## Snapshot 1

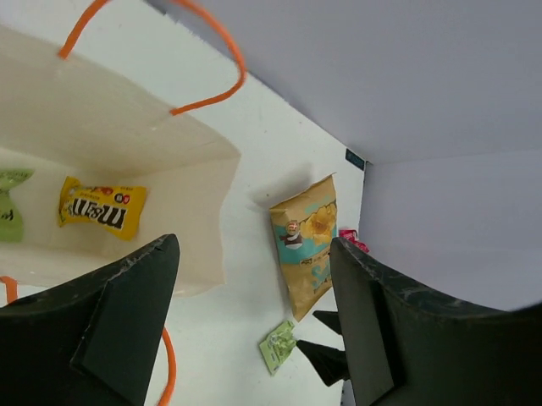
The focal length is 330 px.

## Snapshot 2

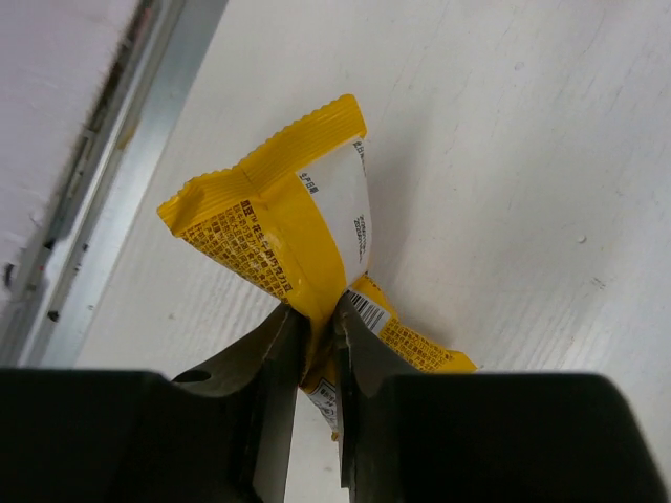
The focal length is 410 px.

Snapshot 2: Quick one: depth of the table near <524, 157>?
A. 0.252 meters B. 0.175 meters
B. 0.175 meters
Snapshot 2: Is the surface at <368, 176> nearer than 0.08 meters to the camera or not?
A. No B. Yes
A. No
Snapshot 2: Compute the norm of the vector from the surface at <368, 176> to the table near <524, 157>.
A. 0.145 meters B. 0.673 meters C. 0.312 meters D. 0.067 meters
D. 0.067 meters
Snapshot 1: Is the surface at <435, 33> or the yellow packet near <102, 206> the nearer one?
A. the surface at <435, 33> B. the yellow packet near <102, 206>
B. the yellow packet near <102, 206>
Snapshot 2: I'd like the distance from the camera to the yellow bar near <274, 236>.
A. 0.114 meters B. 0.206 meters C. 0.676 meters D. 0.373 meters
A. 0.114 meters
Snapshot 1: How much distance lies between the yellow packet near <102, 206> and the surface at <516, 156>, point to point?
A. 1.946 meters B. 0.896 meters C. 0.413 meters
B. 0.896 meters
